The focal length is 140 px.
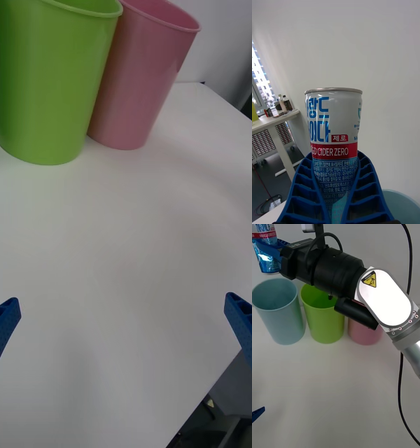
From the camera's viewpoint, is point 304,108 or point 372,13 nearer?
point 372,13

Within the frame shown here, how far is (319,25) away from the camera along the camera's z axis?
0.52 metres

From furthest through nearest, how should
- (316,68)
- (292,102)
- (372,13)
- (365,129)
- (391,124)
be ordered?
(292,102), (316,68), (365,129), (391,124), (372,13)

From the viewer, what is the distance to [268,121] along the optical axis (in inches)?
50.90

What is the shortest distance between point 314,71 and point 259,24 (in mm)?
1083

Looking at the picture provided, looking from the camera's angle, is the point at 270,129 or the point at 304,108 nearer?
the point at 304,108

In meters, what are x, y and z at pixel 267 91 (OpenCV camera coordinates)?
(-1.555, -0.498, 3.163)

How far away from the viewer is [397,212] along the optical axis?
32.0 cm

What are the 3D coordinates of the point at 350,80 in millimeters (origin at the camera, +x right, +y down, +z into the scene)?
(56, -110, 474)

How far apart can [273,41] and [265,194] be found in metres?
2.11

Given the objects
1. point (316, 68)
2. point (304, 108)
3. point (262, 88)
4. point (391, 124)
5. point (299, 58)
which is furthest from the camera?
point (262, 88)

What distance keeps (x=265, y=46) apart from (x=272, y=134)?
95.5 cm

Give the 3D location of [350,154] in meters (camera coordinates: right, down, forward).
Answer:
(0.013, 0.033, 0.108)

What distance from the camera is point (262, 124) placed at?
50.03 inches

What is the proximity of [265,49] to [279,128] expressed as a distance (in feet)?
6.86

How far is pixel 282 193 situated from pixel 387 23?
2.34m

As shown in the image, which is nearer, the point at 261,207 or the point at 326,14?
the point at 326,14

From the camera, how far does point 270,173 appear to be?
2598 mm

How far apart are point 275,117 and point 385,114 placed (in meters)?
1.23

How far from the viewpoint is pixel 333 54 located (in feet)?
1.65

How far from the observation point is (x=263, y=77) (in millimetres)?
3078

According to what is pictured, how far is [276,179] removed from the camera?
7.661 ft

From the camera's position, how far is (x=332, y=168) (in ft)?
0.34
